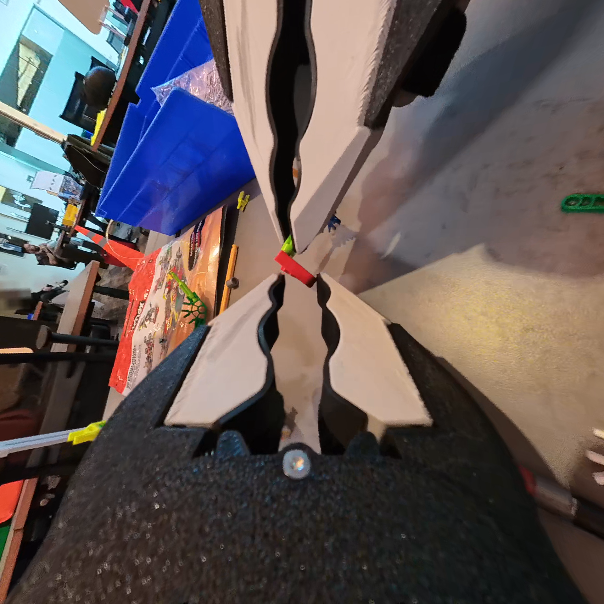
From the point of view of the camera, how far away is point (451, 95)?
0.150 meters

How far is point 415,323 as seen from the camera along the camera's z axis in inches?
5.24

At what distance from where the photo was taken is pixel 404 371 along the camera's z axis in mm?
76

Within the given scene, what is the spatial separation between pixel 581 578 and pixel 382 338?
3.81 inches

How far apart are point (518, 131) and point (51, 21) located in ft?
26.148

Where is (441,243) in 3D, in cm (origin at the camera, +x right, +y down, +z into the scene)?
(7.4, -3.1, 13.4)

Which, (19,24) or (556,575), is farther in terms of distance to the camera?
(19,24)

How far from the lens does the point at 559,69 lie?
116 millimetres

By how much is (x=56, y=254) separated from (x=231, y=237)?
19.562 feet

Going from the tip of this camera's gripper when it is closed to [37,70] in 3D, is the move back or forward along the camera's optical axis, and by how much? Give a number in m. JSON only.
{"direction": "forward", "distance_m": 4.426}

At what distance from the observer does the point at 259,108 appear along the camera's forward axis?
0.098 m

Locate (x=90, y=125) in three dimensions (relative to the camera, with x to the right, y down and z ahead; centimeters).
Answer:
(-168.7, -140.1, 201.7)

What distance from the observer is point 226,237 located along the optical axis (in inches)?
11.69

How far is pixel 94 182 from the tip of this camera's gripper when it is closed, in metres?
4.060

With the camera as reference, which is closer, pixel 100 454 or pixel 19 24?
pixel 100 454

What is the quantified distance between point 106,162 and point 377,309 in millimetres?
3616

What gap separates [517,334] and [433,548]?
0.097 meters

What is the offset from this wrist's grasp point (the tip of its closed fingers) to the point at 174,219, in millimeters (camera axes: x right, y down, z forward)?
(-189, -107, 224)

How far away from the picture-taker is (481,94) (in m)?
0.138

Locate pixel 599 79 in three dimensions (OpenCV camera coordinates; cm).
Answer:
(12.5, -9.4, 10.6)

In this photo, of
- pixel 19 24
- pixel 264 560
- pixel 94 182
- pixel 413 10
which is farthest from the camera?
pixel 19 24

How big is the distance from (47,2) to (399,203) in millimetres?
7993

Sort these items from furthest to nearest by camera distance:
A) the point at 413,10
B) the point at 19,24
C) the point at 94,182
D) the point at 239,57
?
the point at 19,24 → the point at 94,182 → the point at 239,57 → the point at 413,10

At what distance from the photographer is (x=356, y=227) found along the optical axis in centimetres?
17.4

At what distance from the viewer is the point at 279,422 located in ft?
0.574

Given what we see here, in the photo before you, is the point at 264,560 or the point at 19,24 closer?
the point at 264,560

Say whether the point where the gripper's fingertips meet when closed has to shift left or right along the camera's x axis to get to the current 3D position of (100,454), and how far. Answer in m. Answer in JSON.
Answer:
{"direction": "left", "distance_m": 0.045}
